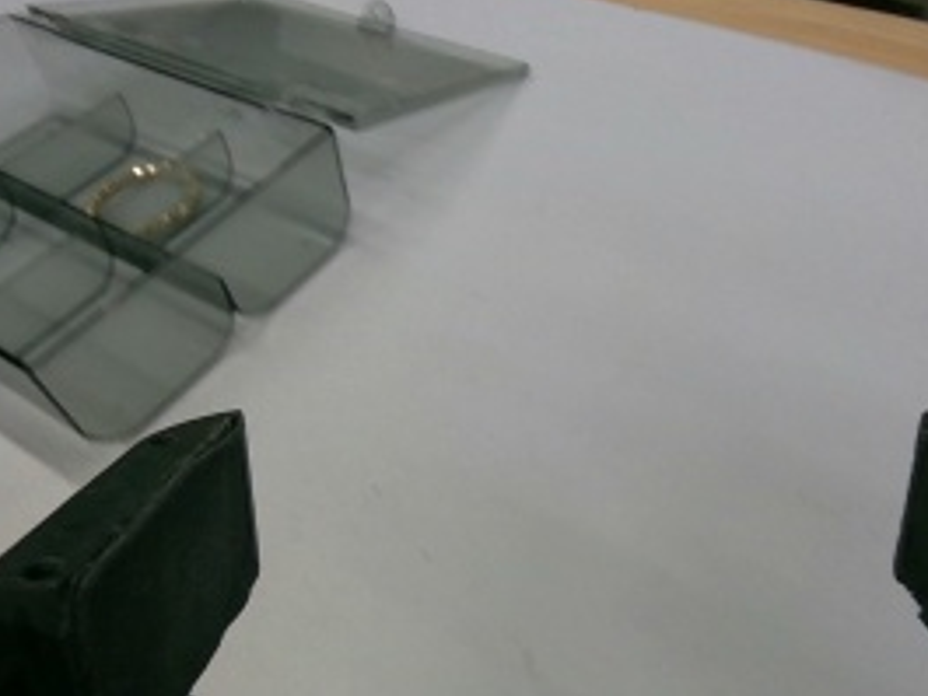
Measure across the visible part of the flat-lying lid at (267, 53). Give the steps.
Physical size ≈ 18.2 cm
Edge pixels: (59, 27), (500, 83)
Size in the image = √((500 − 59)² + (83 − 27)²) = 445 px
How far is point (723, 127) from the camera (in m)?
0.318
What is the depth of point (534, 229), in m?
0.284
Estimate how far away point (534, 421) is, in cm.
22.9
